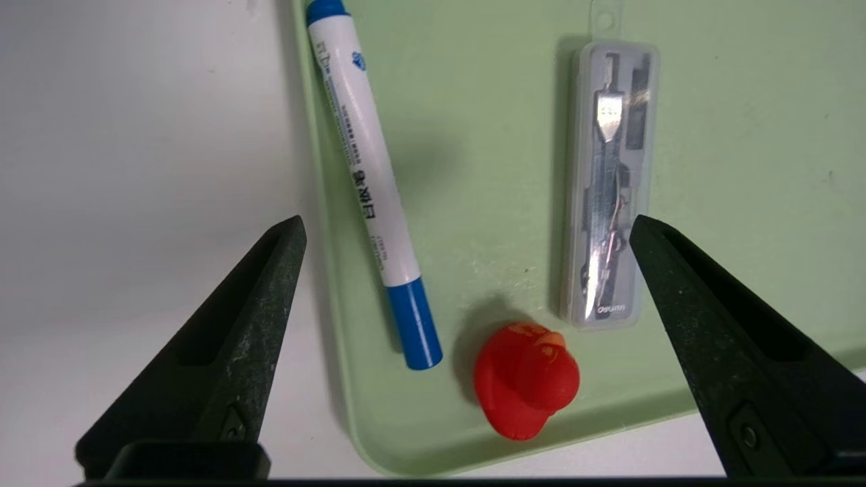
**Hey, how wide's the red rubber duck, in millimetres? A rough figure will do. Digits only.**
48

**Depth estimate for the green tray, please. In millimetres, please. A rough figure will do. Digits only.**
227

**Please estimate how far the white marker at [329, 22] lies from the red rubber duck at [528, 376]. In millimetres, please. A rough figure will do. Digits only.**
153

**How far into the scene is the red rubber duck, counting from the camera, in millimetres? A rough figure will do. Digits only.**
173

